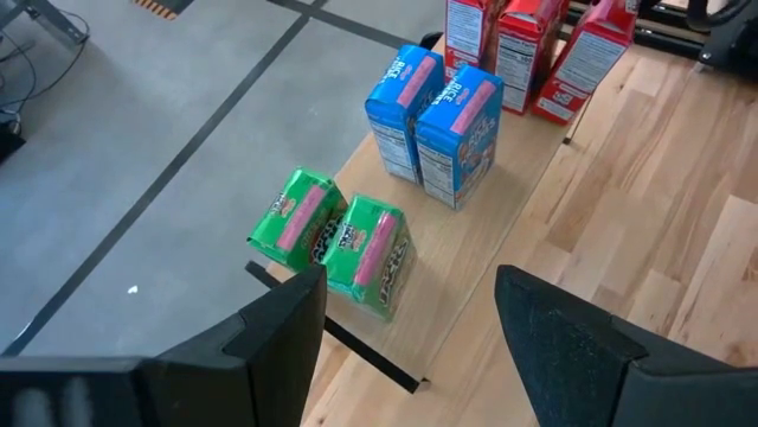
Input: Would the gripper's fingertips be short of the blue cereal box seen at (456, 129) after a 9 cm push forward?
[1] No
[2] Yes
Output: 2
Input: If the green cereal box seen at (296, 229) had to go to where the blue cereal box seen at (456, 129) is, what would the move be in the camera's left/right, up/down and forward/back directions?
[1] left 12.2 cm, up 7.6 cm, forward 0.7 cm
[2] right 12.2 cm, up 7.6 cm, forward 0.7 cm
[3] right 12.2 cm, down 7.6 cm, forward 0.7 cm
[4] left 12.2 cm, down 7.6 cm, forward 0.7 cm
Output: 2
